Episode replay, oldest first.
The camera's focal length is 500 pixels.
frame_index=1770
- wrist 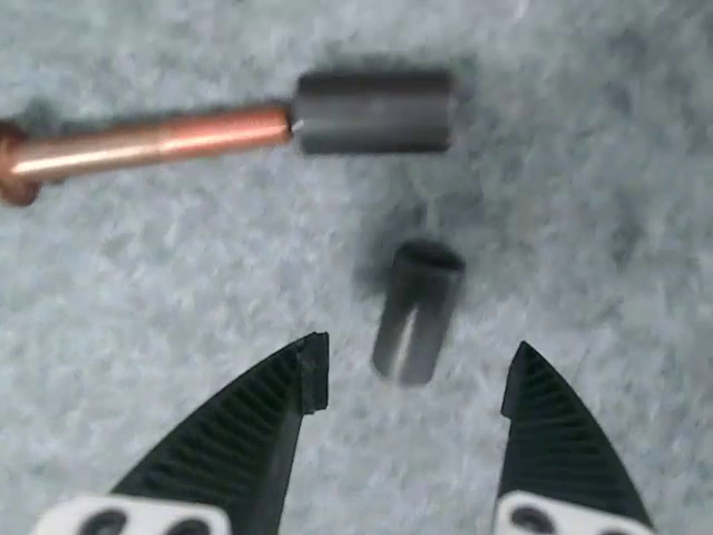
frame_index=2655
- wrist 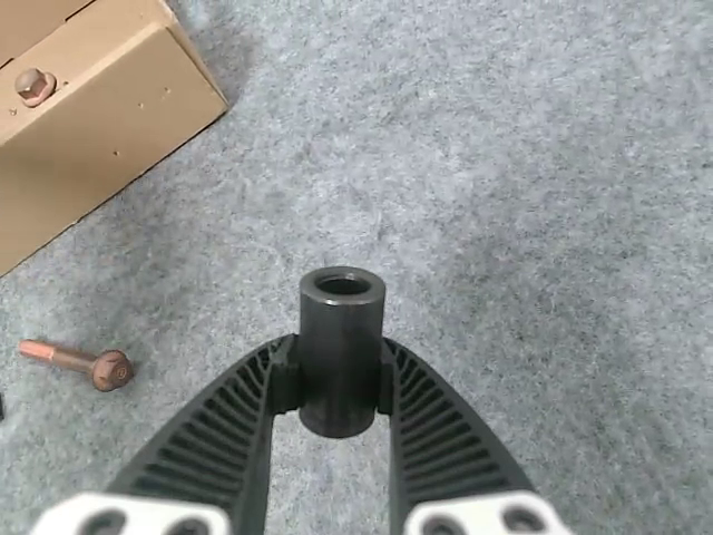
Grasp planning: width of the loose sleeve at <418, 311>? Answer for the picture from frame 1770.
1.8cm

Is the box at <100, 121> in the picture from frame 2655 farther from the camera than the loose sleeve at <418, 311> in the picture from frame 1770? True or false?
true

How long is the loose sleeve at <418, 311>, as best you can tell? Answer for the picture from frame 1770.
3.9cm

